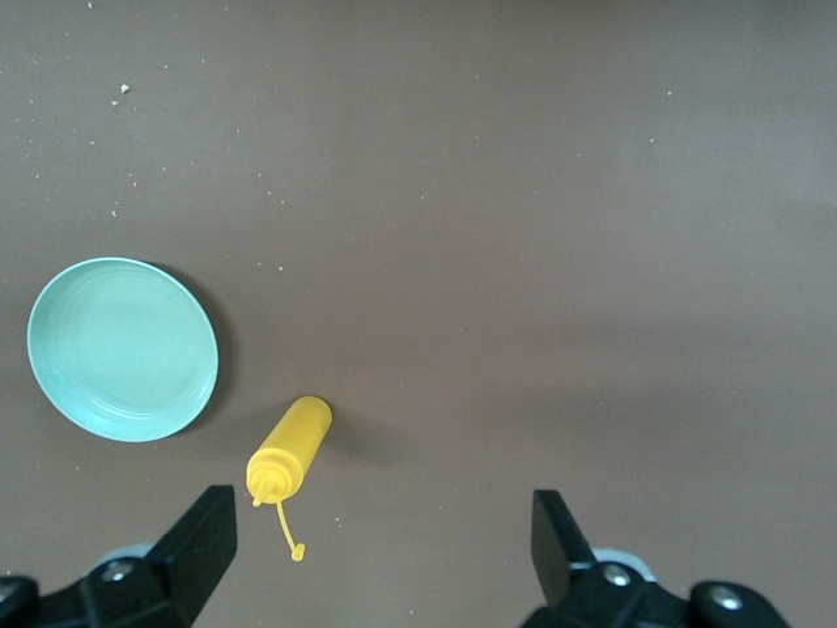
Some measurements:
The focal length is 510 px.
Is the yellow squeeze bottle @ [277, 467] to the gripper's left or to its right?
left

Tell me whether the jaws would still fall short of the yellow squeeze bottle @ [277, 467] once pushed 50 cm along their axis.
No.

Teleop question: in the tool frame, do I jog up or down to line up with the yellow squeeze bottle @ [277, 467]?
Down.

